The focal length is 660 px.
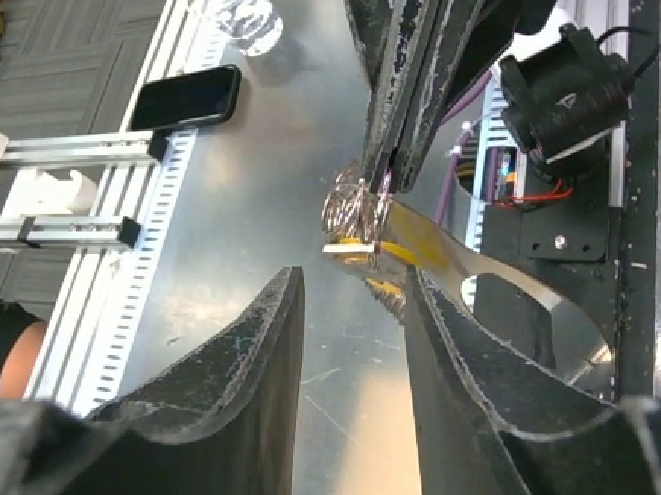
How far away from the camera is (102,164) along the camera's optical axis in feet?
2.66

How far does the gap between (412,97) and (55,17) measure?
9.007 feet

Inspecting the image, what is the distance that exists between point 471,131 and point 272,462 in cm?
55.5

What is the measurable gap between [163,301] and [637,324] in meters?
0.46

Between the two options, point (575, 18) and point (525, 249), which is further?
point (575, 18)

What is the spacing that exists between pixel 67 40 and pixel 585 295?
237.5cm

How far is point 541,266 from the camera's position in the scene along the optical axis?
0.54 meters

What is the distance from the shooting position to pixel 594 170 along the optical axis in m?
0.54

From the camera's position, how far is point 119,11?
7.685 ft

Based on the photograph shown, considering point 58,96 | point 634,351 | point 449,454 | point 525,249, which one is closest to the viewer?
point 449,454

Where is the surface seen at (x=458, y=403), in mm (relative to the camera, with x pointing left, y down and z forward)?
(-15, 18, 77)

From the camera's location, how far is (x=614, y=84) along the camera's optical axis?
1.399 feet

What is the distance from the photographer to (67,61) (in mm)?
2350

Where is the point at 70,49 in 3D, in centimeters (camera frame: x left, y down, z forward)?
(94.2, -72.4, 238.0)

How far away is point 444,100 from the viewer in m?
0.14

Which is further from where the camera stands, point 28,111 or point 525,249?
point 28,111

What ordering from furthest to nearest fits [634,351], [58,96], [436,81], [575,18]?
[58,96], [575,18], [634,351], [436,81]

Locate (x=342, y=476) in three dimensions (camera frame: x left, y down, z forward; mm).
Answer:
(-11, 187, 551)

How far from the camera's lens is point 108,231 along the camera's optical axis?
734 mm

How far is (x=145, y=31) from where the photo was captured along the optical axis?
7.305 ft

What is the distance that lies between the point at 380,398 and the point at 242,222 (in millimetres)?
243

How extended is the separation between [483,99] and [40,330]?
2.111 feet

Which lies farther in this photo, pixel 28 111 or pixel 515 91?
pixel 28 111
